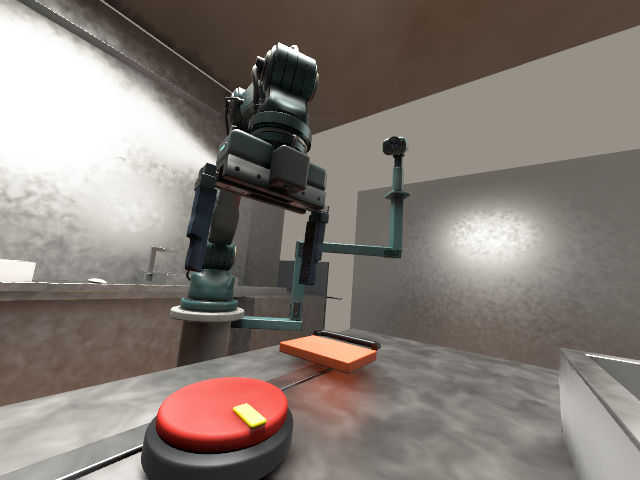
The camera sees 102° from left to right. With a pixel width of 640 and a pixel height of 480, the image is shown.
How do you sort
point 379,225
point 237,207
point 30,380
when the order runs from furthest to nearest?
point 379,225, point 30,380, point 237,207

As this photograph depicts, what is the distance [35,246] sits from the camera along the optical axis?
5.332 ft

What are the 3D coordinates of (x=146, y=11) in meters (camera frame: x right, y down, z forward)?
(-1.365, -1.797, 2.043)

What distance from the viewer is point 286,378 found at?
0.345 meters

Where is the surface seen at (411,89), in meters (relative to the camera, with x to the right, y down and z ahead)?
(0.931, -1.531, 2.643)

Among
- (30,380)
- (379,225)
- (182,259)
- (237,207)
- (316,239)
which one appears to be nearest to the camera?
(316,239)

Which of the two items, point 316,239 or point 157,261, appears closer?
point 316,239

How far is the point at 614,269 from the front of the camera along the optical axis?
3261 millimetres

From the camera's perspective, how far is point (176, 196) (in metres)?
2.318

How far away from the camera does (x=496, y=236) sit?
4.052 m

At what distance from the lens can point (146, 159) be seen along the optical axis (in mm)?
2178

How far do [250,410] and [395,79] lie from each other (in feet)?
9.805

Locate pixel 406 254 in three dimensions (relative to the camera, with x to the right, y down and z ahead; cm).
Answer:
(161.1, 27.0, 483.8)

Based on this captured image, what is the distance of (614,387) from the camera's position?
165 mm

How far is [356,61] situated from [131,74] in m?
1.896

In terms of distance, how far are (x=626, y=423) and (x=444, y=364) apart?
397 mm

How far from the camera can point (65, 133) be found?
70.22 inches

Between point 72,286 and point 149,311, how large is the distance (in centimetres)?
41.6

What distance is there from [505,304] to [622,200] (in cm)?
191.2

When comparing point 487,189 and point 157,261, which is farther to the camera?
point 487,189

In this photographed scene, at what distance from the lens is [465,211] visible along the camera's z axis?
14.328 feet

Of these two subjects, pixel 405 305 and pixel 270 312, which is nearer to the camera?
pixel 270 312

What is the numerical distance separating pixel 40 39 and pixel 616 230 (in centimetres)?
594.7
